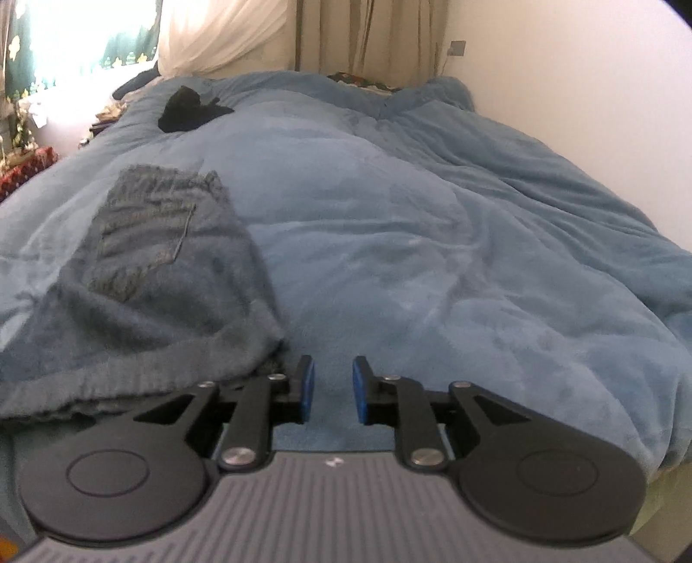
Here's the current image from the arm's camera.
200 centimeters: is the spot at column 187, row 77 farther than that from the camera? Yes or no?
no

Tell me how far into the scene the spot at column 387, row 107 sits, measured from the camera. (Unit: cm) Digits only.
130.9

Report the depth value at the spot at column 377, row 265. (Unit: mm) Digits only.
259

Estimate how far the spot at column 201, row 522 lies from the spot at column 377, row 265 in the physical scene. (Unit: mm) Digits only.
235

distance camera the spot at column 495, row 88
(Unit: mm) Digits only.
996

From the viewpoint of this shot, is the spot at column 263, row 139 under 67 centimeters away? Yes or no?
yes

